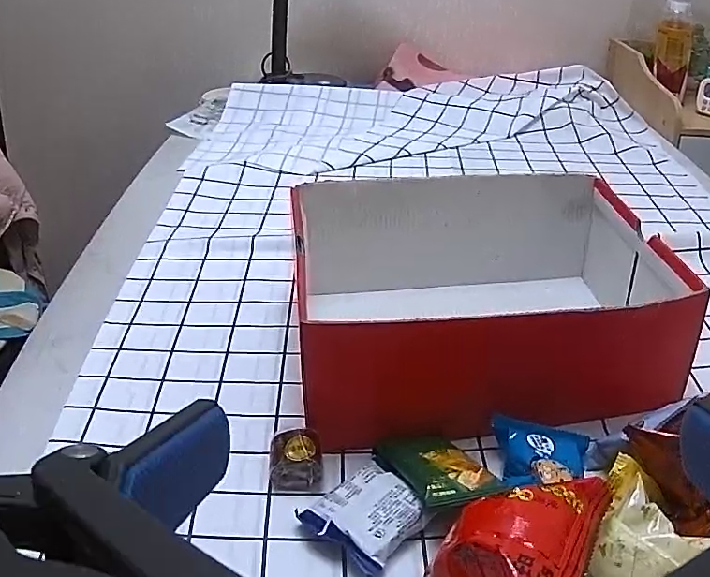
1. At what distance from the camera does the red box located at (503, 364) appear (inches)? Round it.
I'd say 17 inches.
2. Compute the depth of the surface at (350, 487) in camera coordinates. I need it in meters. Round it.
Depth: 0.42 meters.
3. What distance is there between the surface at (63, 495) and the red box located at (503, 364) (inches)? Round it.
About 15 inches apart.
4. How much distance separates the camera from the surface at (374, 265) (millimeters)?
631 millimeters.
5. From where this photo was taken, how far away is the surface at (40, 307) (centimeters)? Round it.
115 centimeters from the camera.
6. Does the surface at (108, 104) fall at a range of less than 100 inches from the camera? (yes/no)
Yes.
